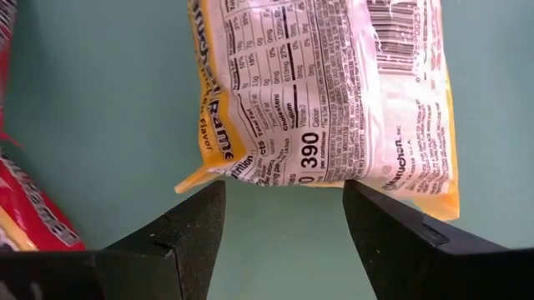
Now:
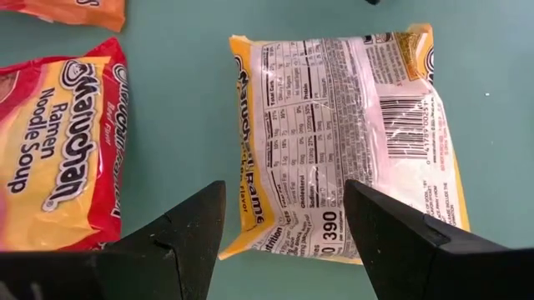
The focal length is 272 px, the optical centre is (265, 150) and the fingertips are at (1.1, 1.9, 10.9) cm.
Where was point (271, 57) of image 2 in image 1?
out of view
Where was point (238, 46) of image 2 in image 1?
out of view
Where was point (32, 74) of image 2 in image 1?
out of view
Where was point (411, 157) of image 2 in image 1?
[400, 72]
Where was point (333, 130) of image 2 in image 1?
[311, 34]
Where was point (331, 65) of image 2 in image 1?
out of view
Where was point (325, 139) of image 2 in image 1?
[302, 47]
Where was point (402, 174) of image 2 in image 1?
[392, 92]
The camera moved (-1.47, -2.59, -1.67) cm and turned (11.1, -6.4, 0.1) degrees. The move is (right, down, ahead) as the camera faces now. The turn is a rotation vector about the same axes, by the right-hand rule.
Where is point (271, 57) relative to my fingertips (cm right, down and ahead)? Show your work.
Same point in image 1: out of view, so can't triangulate
Depth by eye ≈ 14.9 cm
Right of the camera = (x - centre x) * depth / focal length = (271 - 265) * 14.9 / 272 = 0.3 cm
Down from the camera = (y - centre y) * depth / focal length = (57 - 150) * 14.9 / 272 = -5.1 cm
From the fingertips = (right, down, depth) - fingertips = (0.3, -5.1, 14.9) - (1.1, 1.9, 10.9) = (-0.8, -7.0, 4.0) cm
Between the fingers? no
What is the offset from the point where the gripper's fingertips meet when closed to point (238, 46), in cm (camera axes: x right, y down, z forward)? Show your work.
Same point in image 1: out of view, so can't triangulate
Depth by eye ≈ 16.1 cm
Right of the camera = (x - centre x) * depth / focal length = (238 - 265) * 16.1 / 272 = -1.6 cm
Down from the camera = (y - centre y) * depth / focal length = (46 - 150) * 16.1 / 272 = -6.2 cm
From the fingertips = (right, down, depth) - fingertips = (-1.6, -6.2, 16.1) - (1.1, 1.9, 10.9) = (-2.7, -8.1, 5.2) cm
Between the fingers? no
